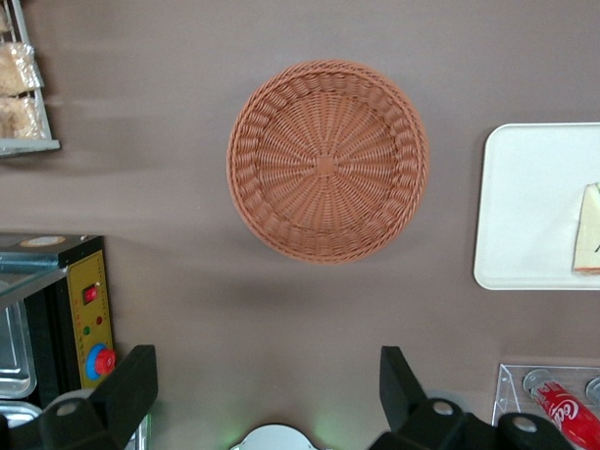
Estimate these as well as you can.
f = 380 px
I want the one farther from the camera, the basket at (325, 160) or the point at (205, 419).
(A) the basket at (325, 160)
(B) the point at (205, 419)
B
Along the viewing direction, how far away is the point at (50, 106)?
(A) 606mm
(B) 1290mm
A
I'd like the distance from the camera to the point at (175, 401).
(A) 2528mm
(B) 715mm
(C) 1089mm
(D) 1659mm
B
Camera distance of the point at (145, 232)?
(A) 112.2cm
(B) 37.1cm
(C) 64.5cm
C
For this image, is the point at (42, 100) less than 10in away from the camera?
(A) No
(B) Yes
A
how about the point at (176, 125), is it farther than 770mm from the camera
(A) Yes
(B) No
B
